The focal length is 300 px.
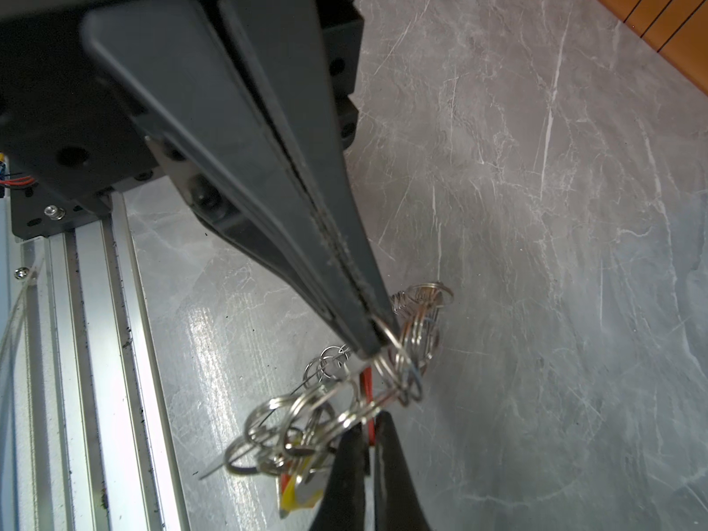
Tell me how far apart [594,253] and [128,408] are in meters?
0.418

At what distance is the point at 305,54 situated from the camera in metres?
0.065

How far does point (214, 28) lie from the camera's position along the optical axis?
0.210ft

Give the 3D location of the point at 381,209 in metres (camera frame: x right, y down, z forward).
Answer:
(0.027, -0.052, 0.292)

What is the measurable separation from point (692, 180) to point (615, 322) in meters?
0.216

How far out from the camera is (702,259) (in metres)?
0.282

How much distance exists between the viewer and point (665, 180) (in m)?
0.316

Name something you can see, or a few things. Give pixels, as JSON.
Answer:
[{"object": "silver keyring", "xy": [391, 339]}]

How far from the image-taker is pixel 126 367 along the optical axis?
0.786 ft

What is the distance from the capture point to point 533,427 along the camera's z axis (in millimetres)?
226

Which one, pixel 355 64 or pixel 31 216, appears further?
pixel 31 216

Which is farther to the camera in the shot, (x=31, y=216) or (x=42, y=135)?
(x=31, y=216)

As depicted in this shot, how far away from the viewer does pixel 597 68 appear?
38.1 centimetres

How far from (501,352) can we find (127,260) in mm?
329

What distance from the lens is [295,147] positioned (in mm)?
64

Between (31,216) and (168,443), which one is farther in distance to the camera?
(31,216)

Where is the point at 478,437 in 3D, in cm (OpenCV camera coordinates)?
(9.4, 12.1, 22.3)

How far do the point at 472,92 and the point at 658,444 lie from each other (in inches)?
14.51
